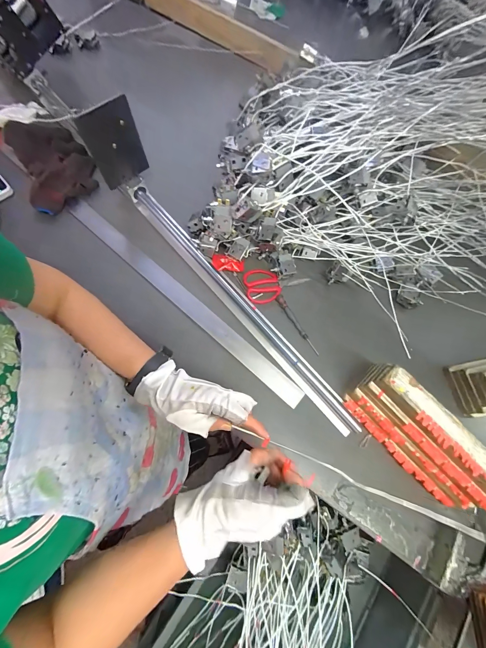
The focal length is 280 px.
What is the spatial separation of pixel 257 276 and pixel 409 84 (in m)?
0.47

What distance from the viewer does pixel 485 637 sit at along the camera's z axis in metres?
0.41

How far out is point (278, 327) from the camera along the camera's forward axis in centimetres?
56.2

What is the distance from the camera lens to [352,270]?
556 mm

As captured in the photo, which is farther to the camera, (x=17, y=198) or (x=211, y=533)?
(x=17, y=198)

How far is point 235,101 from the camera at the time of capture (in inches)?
25.95

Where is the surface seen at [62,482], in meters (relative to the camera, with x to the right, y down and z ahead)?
(-0.146, 0.129, 0.224)

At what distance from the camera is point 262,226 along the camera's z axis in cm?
51.7

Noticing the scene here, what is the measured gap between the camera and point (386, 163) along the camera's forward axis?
54.1 centimetres

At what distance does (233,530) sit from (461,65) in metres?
0.83

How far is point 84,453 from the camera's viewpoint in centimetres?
25.5

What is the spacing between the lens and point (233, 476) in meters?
0.29

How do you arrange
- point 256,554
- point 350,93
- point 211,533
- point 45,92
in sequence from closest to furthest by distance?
1. point 211,533
2. point 256,554
3. point 350,93
4. point 45,92

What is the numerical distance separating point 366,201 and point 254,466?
20.84 inches

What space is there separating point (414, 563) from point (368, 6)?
1.50 m

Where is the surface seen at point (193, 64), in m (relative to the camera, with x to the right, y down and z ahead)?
(-0.134, -0.705, 0.751)

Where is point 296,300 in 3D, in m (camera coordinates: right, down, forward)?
(0.118, -0.052, 0.610)

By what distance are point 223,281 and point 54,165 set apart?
0.46 metres

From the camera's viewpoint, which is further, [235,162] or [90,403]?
[235,162]

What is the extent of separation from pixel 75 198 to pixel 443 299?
82.4 cm

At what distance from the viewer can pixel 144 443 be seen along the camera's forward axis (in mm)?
356

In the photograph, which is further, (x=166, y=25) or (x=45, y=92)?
(x=166, y=25)

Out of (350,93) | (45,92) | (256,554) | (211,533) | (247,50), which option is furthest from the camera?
(247,50)
